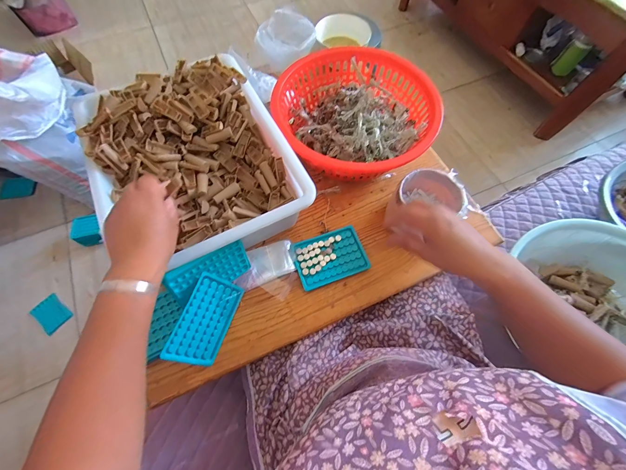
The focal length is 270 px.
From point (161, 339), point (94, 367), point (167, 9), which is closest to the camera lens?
point (94, 367)

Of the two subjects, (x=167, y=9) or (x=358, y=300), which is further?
(x=167, y=9)

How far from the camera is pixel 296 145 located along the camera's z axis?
0.492 metres

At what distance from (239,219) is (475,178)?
49.20 inches

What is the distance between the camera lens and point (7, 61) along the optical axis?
89.2 centimetres

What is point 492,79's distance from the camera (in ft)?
4.625

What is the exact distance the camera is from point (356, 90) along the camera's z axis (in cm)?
59.4

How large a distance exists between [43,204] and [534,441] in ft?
5.227

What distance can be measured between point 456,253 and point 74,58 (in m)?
1.732

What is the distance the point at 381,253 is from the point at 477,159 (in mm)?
1059

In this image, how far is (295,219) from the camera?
1.816ft

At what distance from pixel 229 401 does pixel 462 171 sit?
1.338 m

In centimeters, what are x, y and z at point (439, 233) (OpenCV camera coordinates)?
(15.4, -0.1, 33.6)

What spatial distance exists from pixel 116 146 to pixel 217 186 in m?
0.177

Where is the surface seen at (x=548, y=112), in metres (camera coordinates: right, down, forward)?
(1.082, -0.564, 1.262)

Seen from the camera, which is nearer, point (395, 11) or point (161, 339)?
point (161, 339)

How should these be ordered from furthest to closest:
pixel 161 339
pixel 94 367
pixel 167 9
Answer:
pixel 167 9, pixel 161 339, pixel 94 367

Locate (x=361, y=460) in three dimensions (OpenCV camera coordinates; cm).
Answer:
(3.7, 17.2, 21.1)

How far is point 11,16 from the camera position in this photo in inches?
52.75

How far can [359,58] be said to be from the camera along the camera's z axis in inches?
23.99

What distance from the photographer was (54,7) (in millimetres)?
1486

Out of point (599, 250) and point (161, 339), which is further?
point (599, 250)

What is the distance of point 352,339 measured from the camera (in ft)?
1.650
